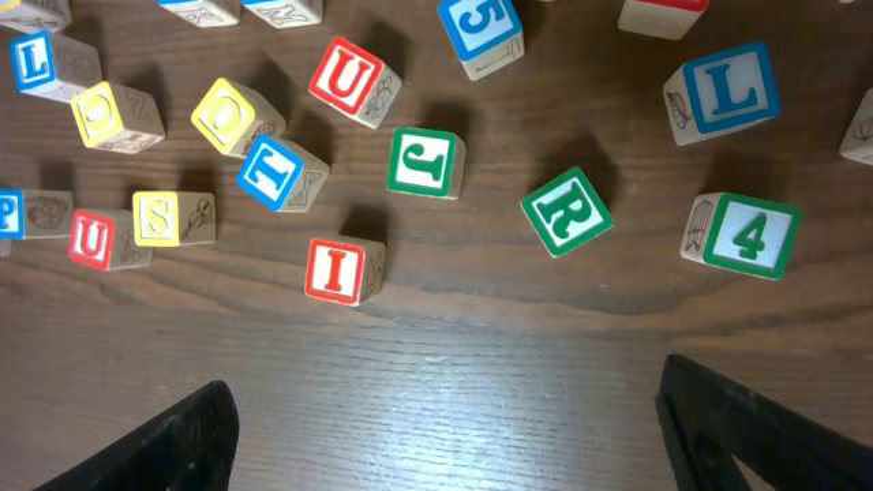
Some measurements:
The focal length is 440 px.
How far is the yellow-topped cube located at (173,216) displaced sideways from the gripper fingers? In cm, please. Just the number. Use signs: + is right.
-14.2

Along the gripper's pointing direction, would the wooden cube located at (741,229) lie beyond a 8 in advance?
No

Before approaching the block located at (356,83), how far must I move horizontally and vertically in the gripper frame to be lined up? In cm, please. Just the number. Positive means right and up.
-3.7, 5.3

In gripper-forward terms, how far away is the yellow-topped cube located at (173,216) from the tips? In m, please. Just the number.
0.152

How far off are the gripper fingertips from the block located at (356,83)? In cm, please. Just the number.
16.4

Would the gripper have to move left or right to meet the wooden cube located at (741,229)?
right

